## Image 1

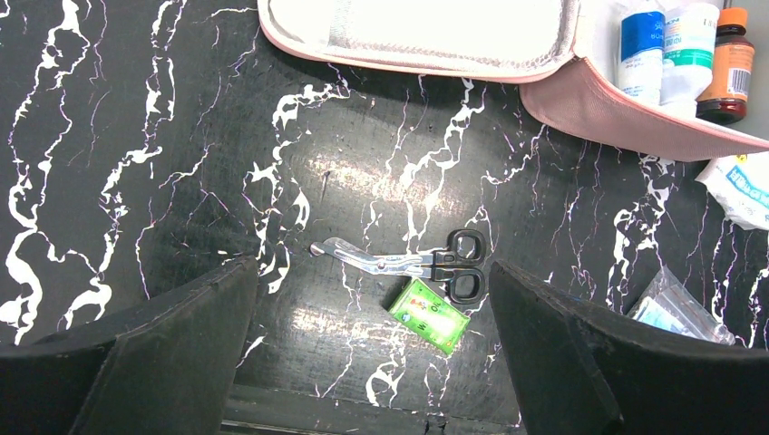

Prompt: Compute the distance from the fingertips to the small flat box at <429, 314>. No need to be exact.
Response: 16 cm

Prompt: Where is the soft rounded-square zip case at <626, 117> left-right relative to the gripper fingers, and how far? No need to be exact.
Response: 19 cm right

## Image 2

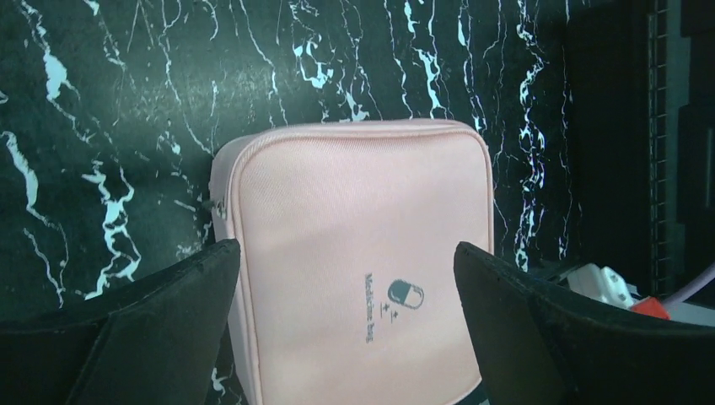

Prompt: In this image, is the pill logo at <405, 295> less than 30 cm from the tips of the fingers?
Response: yes

